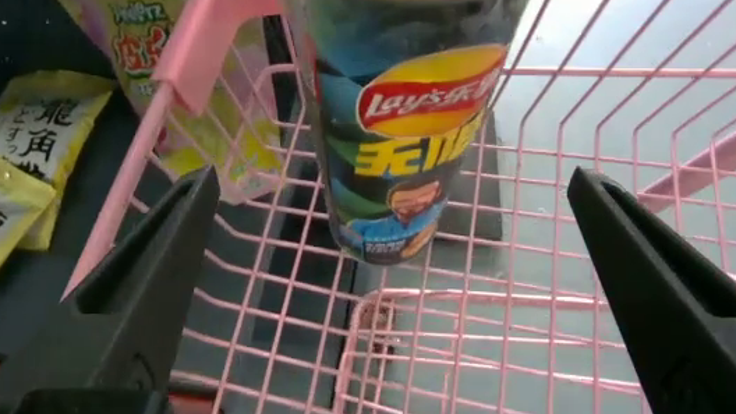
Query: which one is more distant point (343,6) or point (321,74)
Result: Point (321,74).
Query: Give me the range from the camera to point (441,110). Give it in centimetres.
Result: 13.5 centimeters.
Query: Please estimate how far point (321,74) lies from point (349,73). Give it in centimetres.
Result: 1.1 centimeters.
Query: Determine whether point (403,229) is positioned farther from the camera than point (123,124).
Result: No.
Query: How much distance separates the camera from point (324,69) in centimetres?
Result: 12.2 centimeters.
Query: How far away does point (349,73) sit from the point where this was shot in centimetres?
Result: 11.8 centimeters.
